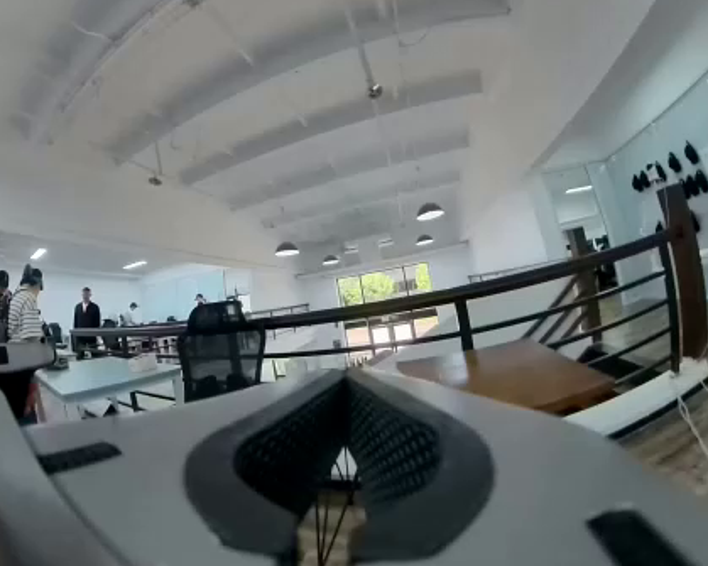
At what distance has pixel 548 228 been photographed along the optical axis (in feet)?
10.724

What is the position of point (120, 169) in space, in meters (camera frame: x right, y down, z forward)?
(-3.822, -1.706, 2.947)

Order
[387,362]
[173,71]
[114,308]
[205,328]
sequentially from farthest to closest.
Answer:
[114,308], [173,71], [205,328], [387,362]

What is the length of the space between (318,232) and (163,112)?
15.051 feet

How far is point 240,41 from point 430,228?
5590 millimetres

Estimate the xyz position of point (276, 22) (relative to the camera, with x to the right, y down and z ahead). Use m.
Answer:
(-0.758, -2.528, 1.650)

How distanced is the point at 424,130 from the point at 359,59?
2.109 m

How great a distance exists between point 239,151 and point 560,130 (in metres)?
4.577

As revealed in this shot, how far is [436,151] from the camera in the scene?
4.474m

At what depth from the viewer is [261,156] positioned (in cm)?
382.2

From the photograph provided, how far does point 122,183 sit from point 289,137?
317.2 centimetres

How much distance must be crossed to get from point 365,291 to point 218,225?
3943mm

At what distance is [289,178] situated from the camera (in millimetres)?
5034

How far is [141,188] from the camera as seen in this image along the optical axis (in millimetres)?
3620

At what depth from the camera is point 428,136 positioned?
165.24 inches

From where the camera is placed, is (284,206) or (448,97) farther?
(284,206)

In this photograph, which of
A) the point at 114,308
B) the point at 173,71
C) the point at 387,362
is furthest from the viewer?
the point at 114,308

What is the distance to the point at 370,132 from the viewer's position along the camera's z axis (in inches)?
153.58

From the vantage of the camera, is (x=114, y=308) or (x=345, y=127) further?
(x=114, y=308)

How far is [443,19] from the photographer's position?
1670 mm

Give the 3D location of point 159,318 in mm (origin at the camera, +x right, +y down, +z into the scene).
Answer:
(-4373, 943, 4954)

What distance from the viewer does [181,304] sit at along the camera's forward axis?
5109 mm

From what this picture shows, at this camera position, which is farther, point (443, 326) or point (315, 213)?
point (315, 213)
